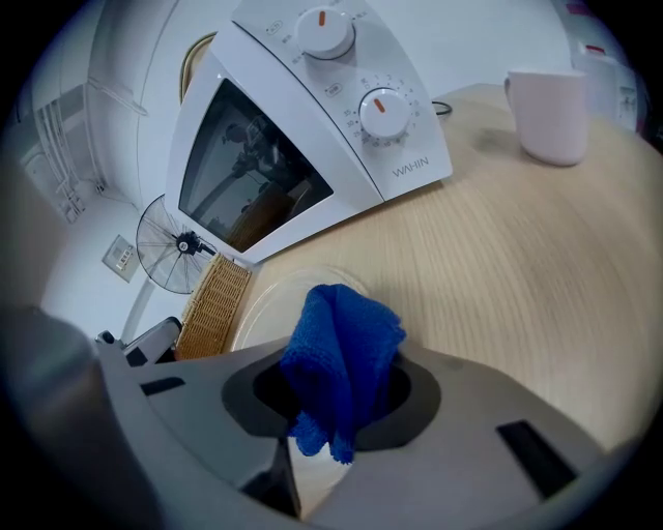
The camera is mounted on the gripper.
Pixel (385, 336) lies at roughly 78 millimeters from the camera.
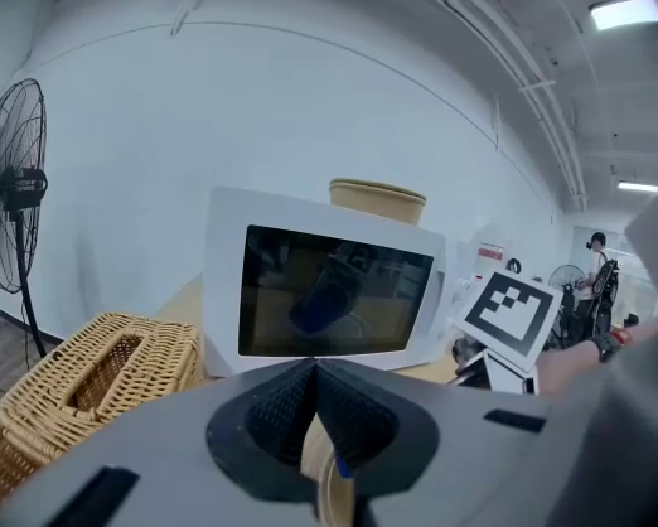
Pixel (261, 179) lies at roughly 834 millimeters from the camera.
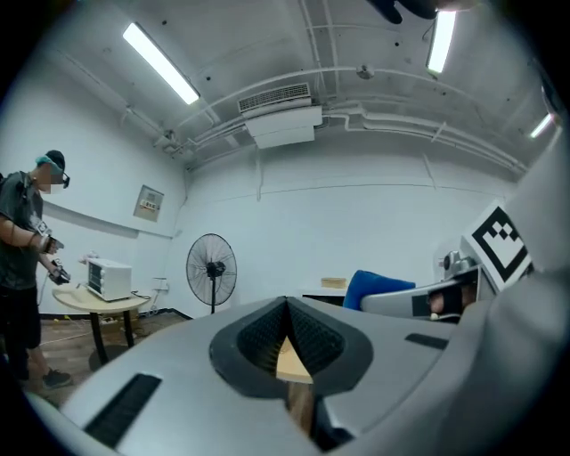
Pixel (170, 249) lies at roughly 2278 millimeters from the camera.
